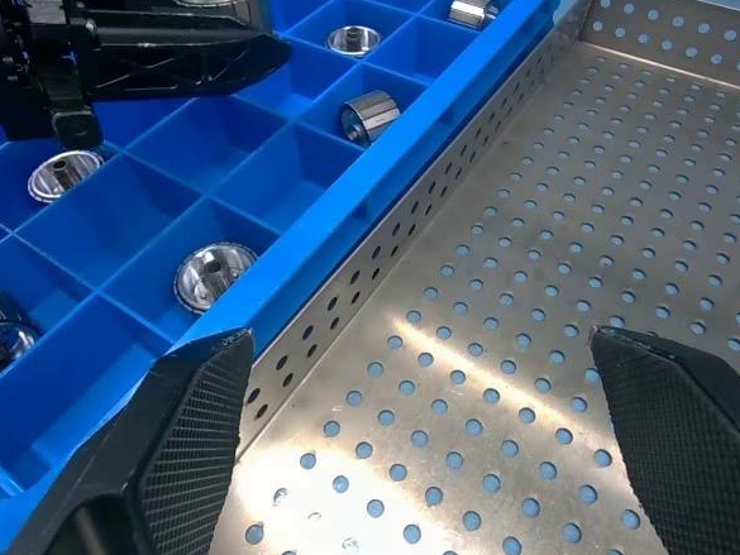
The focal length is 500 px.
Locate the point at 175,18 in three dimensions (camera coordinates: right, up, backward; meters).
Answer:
(-0.070, 0.093, -0.180)

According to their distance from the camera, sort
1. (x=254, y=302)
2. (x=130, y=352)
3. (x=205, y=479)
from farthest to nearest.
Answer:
(x=130, y=352) → (x=254, y=302) → (x=205, y=479)

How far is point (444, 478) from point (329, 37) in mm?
272

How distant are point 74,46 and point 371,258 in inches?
5.13

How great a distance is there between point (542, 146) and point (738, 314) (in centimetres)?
14.1

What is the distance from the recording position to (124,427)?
64mm

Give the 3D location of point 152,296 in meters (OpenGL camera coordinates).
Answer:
(-0.093, -0.008, -0.215)

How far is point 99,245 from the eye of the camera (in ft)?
0.792

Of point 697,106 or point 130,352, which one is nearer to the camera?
point 130,352

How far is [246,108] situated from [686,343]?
0.799ft

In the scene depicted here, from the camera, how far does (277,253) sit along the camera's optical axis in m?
0.181

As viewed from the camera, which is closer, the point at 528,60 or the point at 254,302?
the point at 254,302

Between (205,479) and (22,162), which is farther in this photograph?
(22,162)

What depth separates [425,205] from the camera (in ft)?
0.826

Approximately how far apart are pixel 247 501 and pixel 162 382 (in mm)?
140

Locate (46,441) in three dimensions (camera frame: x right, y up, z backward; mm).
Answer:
(-125, -64, -191)

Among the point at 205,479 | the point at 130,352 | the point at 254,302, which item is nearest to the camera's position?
the point at 205,479

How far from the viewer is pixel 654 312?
241 mm

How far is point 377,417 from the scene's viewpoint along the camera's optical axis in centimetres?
21.1

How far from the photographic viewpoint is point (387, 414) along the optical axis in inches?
8.35

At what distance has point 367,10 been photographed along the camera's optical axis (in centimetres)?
33.1

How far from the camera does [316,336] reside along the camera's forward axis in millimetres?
212

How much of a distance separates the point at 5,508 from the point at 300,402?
0.111 meters
